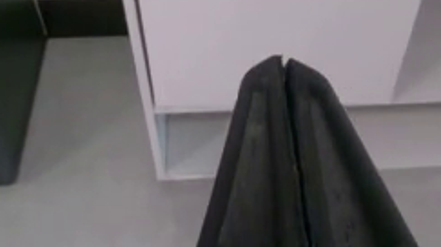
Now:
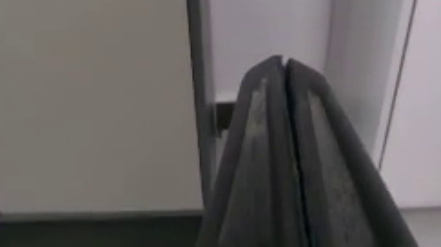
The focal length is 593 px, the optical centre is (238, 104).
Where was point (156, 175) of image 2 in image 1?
out of view
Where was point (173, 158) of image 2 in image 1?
out of view
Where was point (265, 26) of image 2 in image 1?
out of view
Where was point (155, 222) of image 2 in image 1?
out of view
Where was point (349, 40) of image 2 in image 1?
out of view
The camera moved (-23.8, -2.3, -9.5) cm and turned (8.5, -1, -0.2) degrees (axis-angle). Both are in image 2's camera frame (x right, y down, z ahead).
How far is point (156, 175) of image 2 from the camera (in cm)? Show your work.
In image 1: out of view, so can't triangulate
Depth: about 66.2 cm
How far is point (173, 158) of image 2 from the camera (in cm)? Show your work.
In image 1: out of view, so can't triangulate
Depth: about 64.6 cm
